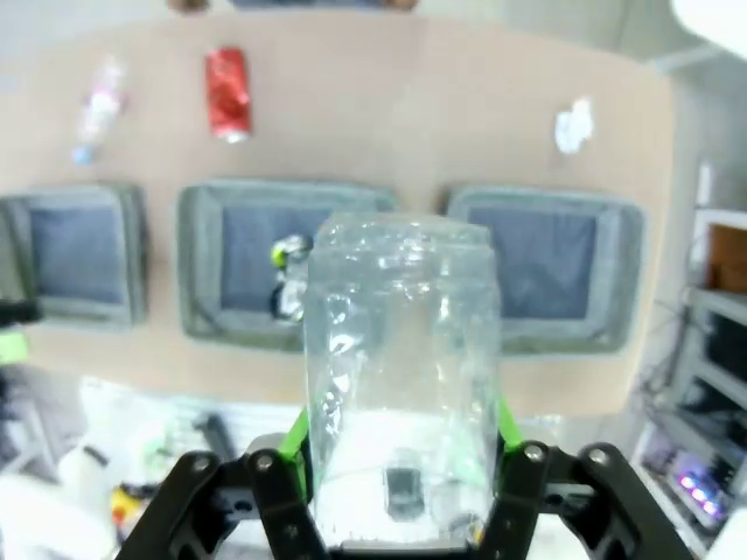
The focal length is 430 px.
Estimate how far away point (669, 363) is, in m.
1.625
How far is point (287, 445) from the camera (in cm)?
11.5
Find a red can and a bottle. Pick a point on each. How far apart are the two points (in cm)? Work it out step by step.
Red can: at (227, 76), depth: about 49.4 cm
Bottle: at (403, 315), depth: about 11.2 cm
Offset across the image: about 34.8 cm
Depth offset = 49.4 - 11.2 = 38.2 cm
Straight-line distance = sqrt(offset across the image^2 + depth offset^2) = sqrt(34.8^2 + 38.2^2) = 51.7 cm
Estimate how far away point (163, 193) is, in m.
0.571
